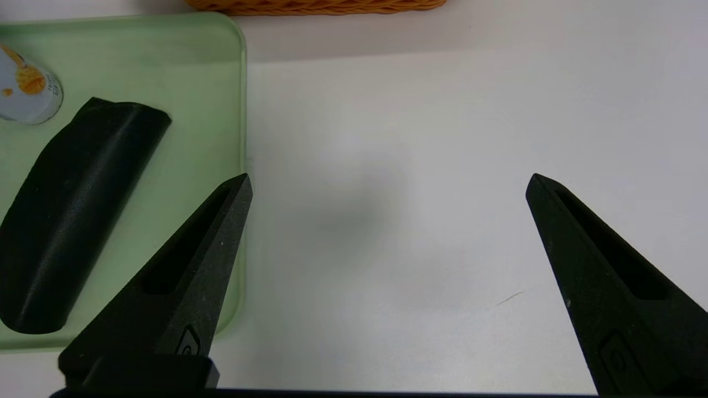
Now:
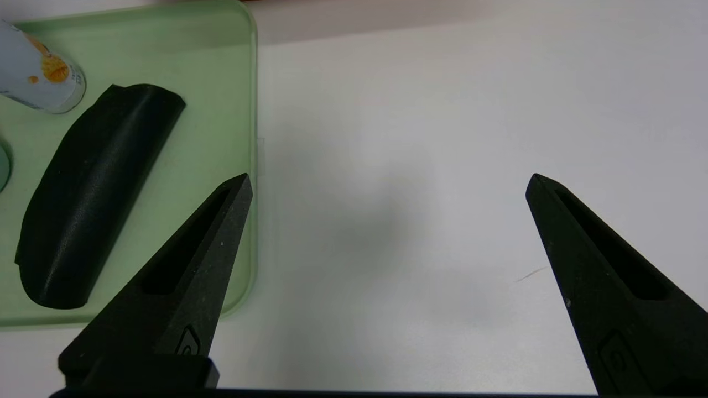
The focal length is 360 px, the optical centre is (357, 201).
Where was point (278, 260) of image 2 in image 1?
[265, 282]
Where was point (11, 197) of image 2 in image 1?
out of view
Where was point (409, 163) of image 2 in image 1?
[396, 188]
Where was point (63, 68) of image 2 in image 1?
[39, 79]
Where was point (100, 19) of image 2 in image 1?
[80, 26]
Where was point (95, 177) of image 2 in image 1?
[77, 198]
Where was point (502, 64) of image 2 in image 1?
[485, 94]
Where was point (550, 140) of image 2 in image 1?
[528, 170]
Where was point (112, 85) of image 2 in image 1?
[92, 97]
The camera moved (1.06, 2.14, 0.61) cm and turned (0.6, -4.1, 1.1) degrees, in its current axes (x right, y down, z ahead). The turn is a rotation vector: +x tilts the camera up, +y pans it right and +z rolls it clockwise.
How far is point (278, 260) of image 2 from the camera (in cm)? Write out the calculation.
In image 1: (265, 282)
Lens distortion: small
Corrected for the turn = (265, 282) rotated by (-0.6, 4.1, -1.1) degrees = (293, 286)
Shift in y = 286 - 260 = 26 px
Pixels from centre = 286 - 201 = 85 px
Depth = (focal length * move down - pixels from centre * move ahead) / shift = (360 * 2.14 - 85 * 0.61) / 26 = (770.4 - 51.85) / 26 = 718.55 / 26 = 27.6 cm
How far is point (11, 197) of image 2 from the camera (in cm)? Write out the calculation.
In image 1: out of view, so can't triangulate
Depth ~ 30.2 cm
